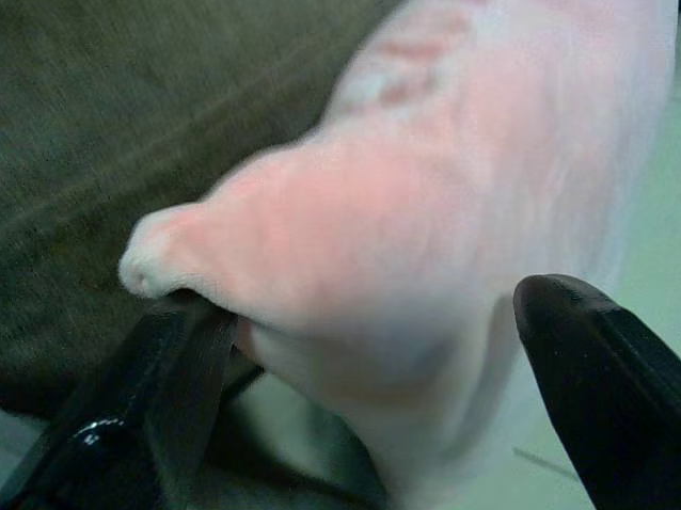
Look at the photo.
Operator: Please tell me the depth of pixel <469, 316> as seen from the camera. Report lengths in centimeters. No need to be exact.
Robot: Approximately 11 centimeters.
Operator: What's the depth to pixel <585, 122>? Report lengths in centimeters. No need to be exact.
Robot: Approximately 14 centimeters.
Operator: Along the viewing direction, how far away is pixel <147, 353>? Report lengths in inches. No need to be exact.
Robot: Approximately 3 inches.
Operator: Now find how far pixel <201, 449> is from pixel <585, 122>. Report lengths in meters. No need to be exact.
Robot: Approximately 0.14 meters.
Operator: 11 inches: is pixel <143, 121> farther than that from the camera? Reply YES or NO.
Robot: NO.
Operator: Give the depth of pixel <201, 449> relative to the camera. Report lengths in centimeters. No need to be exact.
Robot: Approximately 8 centimeters.
